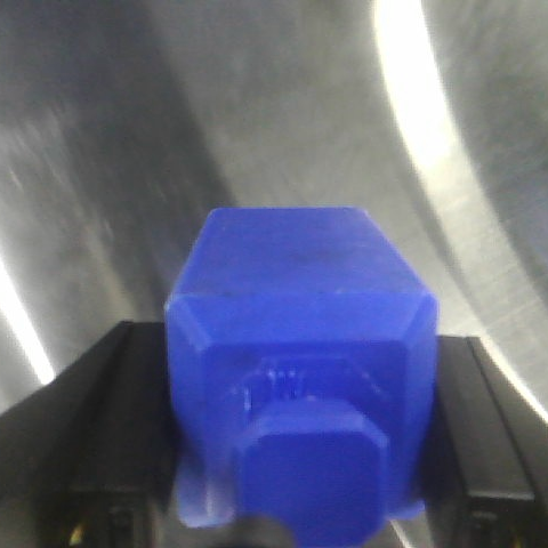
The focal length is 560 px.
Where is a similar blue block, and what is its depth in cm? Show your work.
Pixel: (301, 320)
Edges: (170, 377), (433, 377)
Span in the image = 433 - 170 = 263 px
True span: about 4.0 cm
Distance = focal length * true span / span in the image = 560 * 4.0 / 263 = 8.5 cm
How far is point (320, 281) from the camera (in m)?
0.089
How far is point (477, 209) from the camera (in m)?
0.288
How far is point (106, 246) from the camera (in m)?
0.244
